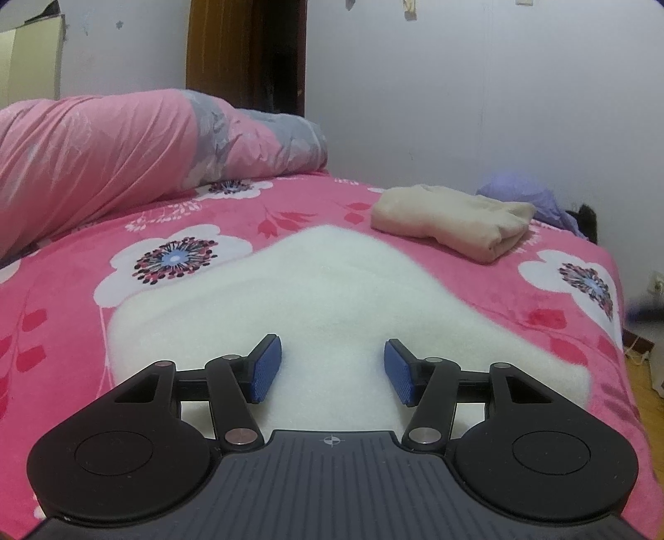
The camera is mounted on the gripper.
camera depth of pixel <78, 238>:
18.3 in.
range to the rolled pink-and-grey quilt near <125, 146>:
19.8 in.
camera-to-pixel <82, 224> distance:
19.8 in.
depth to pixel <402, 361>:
4.6 in.
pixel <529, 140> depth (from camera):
40.6 in.
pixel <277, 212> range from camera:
24.0 in.
